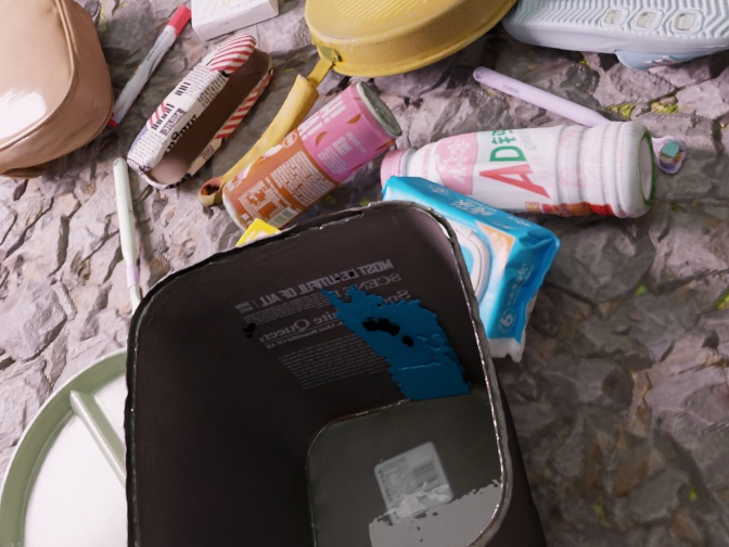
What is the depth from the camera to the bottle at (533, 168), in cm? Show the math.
Opposite edges: (380, 168), (654, 168)
True size across the line of sight ~ 20.3 cm
Apparent size = 654 - 380 = 274 px
Focal length ~ 1000 px
Distance = focal length * true size / apparent size = 1000 * 20.3 / 274 = 74.1 cm
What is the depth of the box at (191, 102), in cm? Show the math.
Opposite edges: (256, 39), (135, 171)
True size across the line of sight ~ 16.2 cm
Apparent size = sqrt((256 - 135)**2 + (171 - 39)**2) = 179 px
Distance = focal length * true size / apparent size = 1000 * 16.2 / 179 = 90.5 cm
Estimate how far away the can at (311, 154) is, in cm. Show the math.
Opposite edges: (232, 219), (387, 106)
True size across the line of sight ~ 15.4 cm
Apparent size = sqrt((387 - 232)**2 + (219 - 106)**2) = 192 px
Distance = focal length * true size / apparent size = 1000 * 15.4 / 192 = 80.2 cm
